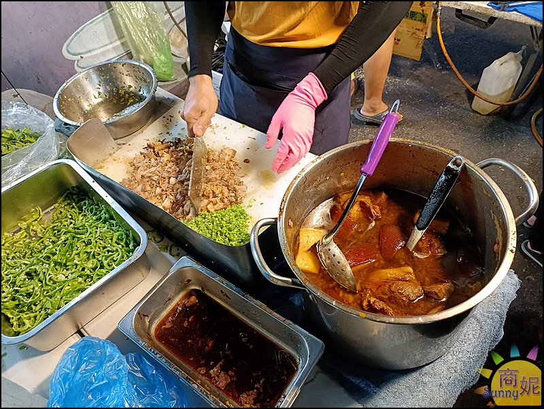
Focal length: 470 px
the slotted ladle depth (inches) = 29.1
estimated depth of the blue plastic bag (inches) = 27.3
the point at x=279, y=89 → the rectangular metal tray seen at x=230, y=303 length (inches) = 19.2
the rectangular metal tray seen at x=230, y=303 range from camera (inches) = 32.1
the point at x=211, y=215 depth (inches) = 35.9
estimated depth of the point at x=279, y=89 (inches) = 40.8
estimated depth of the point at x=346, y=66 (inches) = 35.4
